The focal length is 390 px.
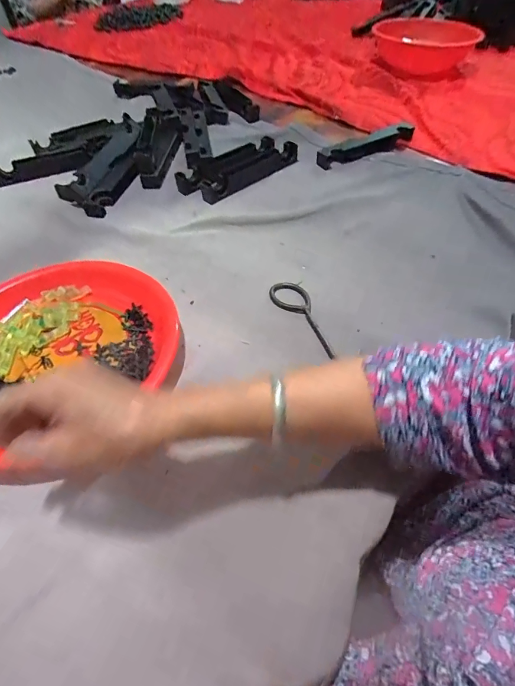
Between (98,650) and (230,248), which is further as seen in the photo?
(230,248)

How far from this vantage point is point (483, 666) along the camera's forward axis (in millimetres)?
229

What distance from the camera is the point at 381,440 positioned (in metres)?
0.28

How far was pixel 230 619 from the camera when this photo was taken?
0.923ft

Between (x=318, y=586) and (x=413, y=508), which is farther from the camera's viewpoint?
(x=413, y=508)

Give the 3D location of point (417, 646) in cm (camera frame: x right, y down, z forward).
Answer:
(12.2, 23.2, 29.6)

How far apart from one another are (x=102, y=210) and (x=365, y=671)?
25.21 inches

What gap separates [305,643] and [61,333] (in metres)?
0.38

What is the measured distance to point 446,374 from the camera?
10.80 inches

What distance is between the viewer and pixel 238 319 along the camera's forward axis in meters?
0.46

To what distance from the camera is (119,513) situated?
32.3cm

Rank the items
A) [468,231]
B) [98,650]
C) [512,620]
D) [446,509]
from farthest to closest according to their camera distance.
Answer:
[468,231] > [446,509] > [98,650] > [512,620]

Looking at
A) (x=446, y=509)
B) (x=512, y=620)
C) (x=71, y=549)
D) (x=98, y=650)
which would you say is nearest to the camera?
(x=512, y=620)

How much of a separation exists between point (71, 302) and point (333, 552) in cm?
39.3

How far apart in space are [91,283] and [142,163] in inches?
10.47

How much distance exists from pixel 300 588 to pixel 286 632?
0.03 m

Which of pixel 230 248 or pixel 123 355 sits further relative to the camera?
pixel 230 248

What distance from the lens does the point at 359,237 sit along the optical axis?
55.6 cm

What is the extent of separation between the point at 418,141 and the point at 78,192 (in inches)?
23.56

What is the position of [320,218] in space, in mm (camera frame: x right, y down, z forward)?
(94, -185, 574)

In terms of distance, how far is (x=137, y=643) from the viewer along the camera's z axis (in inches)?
10.84

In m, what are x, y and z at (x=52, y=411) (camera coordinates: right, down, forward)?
(-0.132, 0.044, 0.249)

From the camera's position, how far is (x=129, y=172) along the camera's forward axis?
631 millimetres
